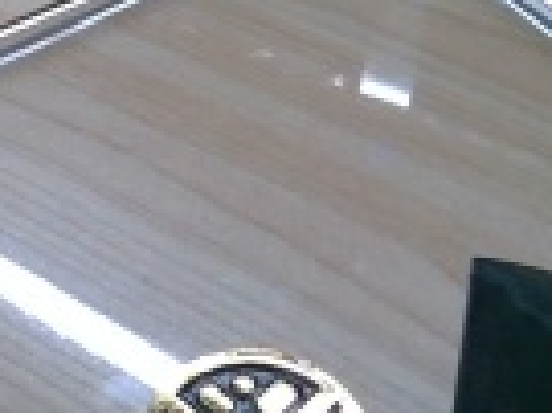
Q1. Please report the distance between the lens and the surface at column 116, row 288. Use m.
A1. About 0.168 metres.

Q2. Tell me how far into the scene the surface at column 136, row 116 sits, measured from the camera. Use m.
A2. About 0.195 metres.

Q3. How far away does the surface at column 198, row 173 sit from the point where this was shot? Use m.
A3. About 0.187 metres.

